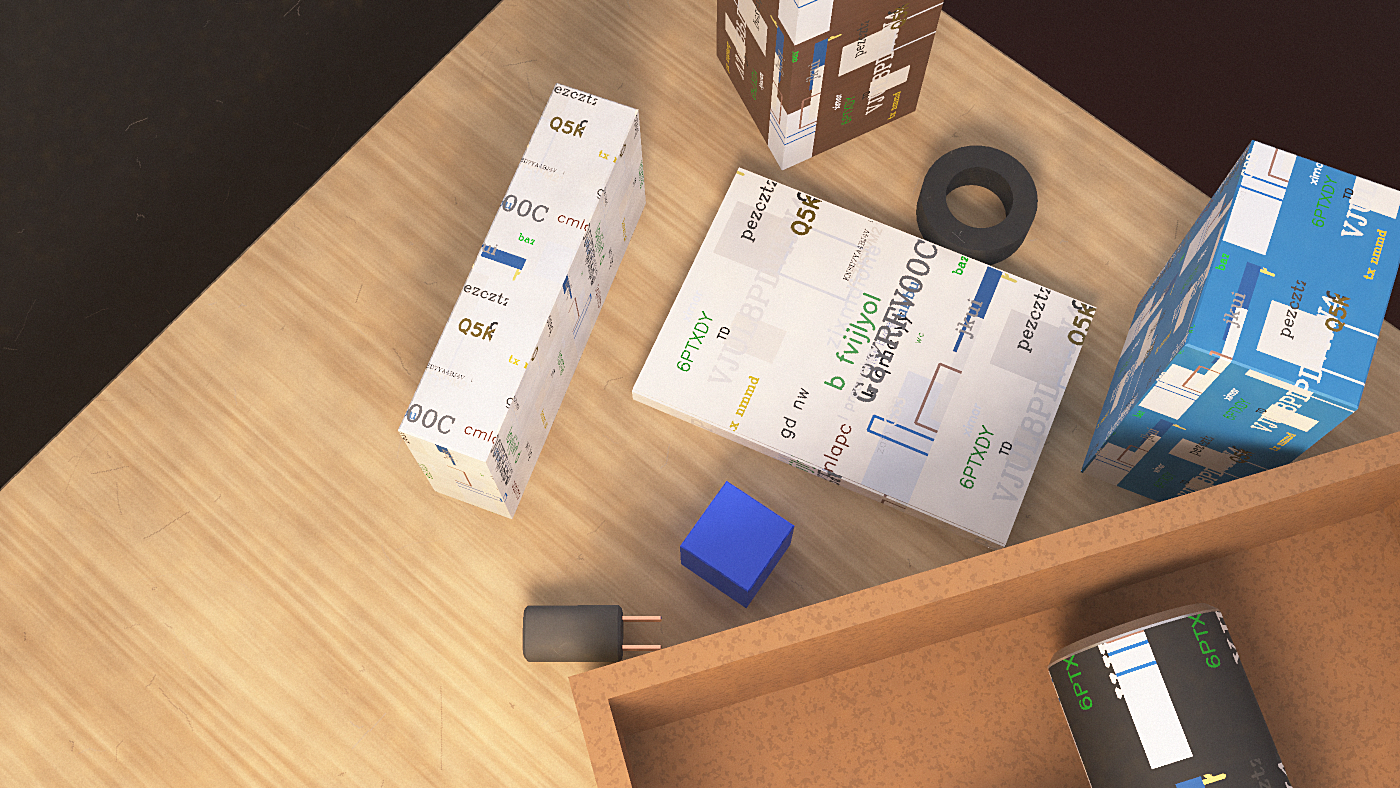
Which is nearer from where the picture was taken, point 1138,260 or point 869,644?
point 869,644

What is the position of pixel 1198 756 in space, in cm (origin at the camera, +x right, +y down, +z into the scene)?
(19.1, 13.9, 59.6)

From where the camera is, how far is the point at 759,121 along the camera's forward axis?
2.499ft

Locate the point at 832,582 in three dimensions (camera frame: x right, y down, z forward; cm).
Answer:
(5.9, 8.4, 69.6)

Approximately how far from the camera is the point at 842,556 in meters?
0.700

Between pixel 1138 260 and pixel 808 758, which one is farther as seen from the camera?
pixel 1138 260

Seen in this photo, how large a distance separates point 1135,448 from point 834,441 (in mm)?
132

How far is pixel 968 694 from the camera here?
0.677m

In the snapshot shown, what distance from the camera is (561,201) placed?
0.655 m

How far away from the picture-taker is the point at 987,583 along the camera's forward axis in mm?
574

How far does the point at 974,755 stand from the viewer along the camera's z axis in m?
0.668

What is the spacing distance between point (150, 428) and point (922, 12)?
1.309 ft

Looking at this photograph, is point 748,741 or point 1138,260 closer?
point 748,741

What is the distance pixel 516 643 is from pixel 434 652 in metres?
0.036

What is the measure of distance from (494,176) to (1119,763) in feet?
1.300

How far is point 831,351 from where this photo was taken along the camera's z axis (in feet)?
2.360

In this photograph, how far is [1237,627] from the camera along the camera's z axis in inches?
27.01
